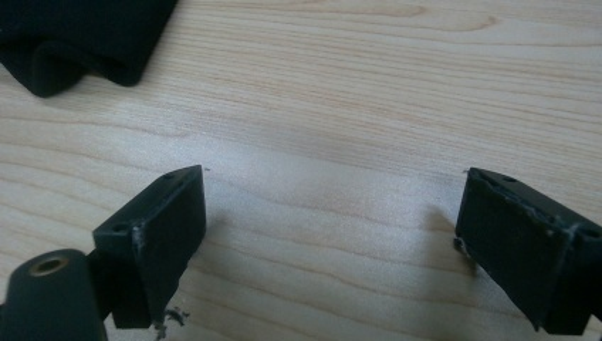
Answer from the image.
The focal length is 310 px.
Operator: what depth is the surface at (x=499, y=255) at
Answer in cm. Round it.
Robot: Estimated at 7cm.
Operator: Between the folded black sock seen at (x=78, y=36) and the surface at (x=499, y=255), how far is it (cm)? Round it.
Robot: Straight line: 16cm.
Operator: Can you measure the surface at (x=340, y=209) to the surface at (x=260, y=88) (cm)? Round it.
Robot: ~6cm
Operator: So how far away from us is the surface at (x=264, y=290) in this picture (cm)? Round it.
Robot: 9cm, roughly.
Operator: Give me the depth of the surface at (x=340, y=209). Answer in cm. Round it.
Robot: 11cm or so.
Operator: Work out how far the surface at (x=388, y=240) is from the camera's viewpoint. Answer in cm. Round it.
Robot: The depth is 10cm.
